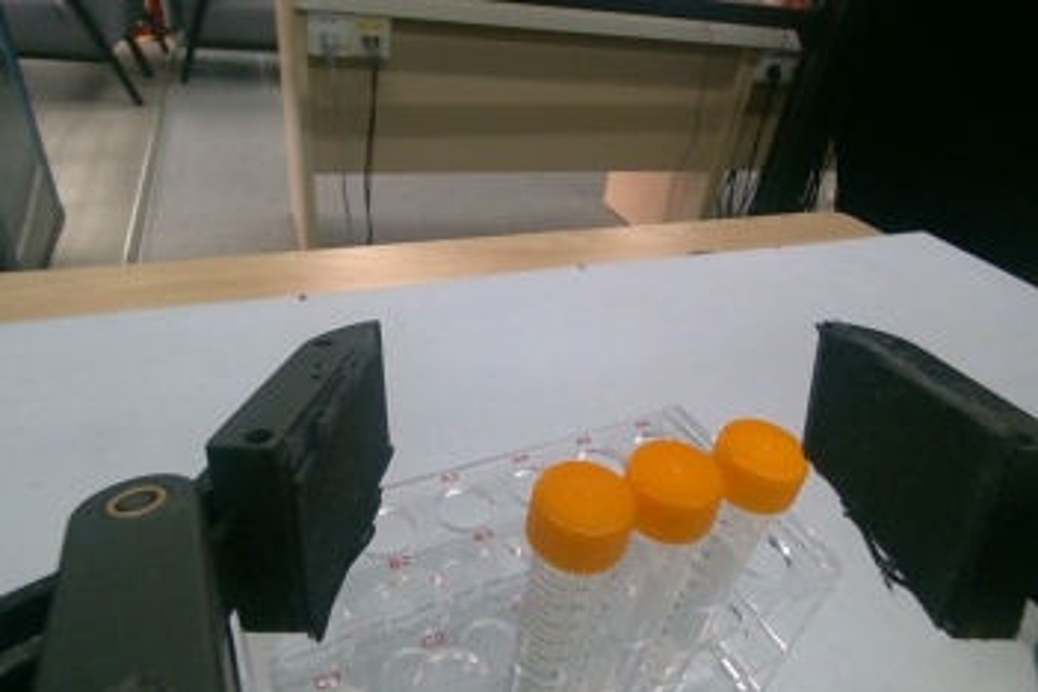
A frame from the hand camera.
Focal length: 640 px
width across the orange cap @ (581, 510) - 0.7 inches
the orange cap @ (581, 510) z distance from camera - 4.8 inches
